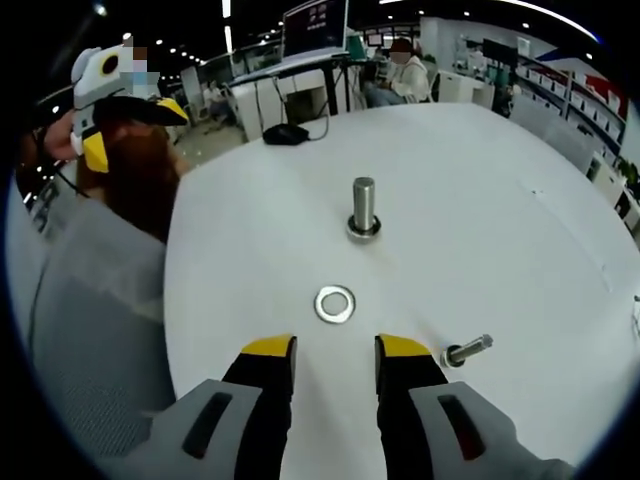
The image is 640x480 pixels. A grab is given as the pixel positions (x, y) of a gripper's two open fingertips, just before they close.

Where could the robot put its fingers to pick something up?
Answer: [[431, 362], [496, 341]]

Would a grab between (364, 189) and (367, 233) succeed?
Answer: Yes

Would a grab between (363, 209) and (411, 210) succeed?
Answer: No

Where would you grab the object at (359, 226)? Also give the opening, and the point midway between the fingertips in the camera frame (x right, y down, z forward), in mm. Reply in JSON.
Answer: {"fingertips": [[340, 211], [387, 207]], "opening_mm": 45, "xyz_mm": [34, -32, 197]}

